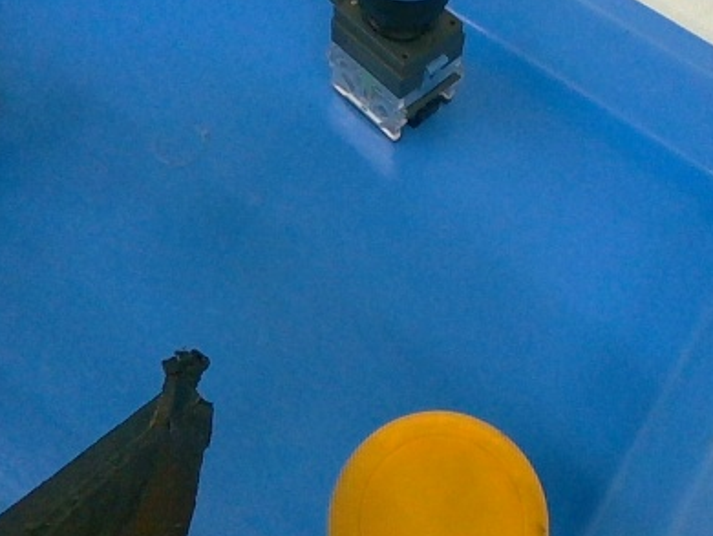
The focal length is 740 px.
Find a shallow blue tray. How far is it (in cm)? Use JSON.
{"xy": [595, 260], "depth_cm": 23.4}
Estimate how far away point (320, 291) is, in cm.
21.6
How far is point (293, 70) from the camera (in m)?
0.25
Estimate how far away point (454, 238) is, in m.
0.23
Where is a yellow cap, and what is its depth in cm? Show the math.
Location: (439, 507)
Edges: (329, 529), (547, 529)
Span in the image = 547 − 329 = 218 px
Physical span ≈ 3.6 cm
Depth = focal length × physical span ÷ span in the image = 740 × 3.6 ÷ 218 = 12.2 cm
